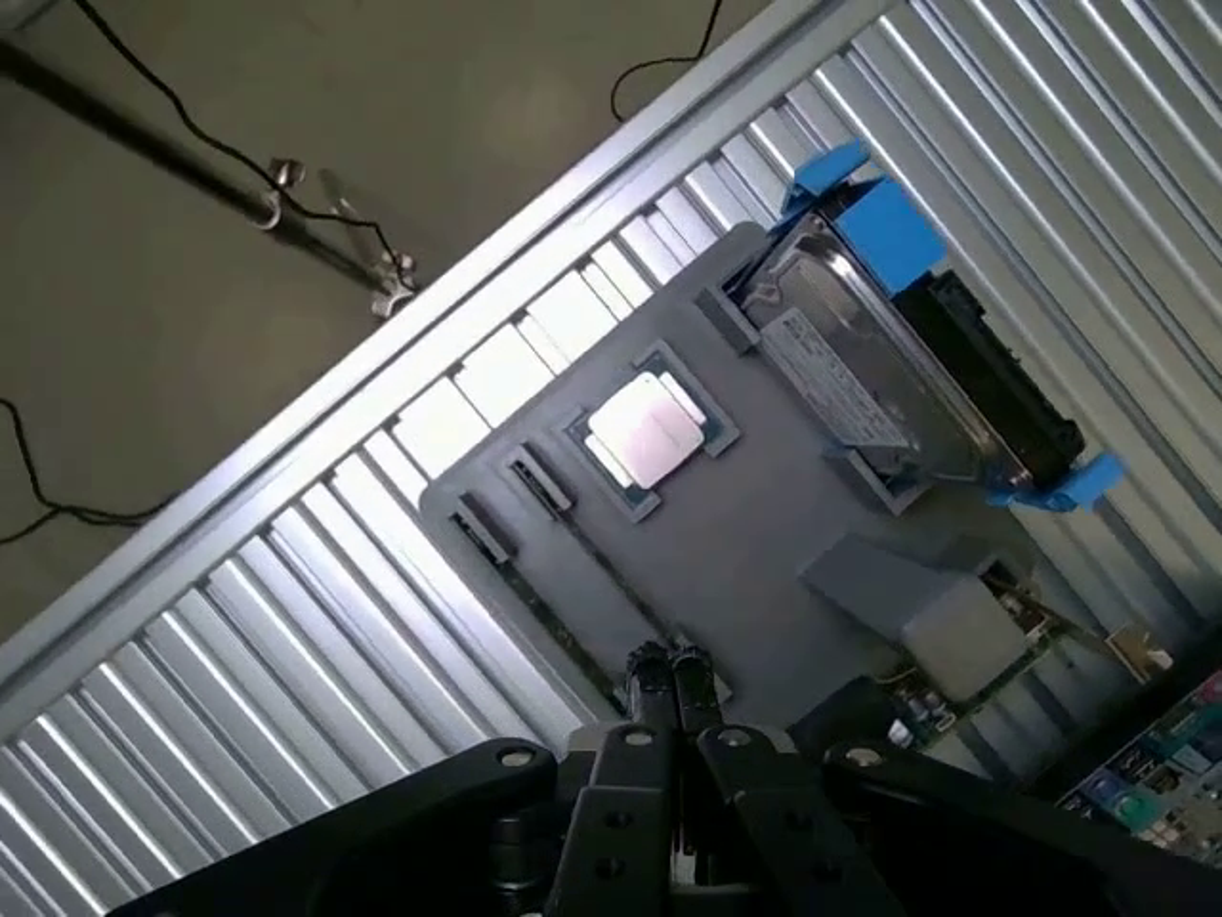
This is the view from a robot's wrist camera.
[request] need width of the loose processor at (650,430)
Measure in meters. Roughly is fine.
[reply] Approximately 0.04 m
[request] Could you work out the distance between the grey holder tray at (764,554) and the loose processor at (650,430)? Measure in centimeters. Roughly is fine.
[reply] Approximately 8 cm
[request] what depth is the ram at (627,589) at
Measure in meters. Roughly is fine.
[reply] Approximately 0.35 m
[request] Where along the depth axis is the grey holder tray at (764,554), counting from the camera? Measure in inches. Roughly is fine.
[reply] Approximately 14 in
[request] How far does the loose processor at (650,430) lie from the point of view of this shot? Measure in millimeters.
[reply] Approximately 335 mm
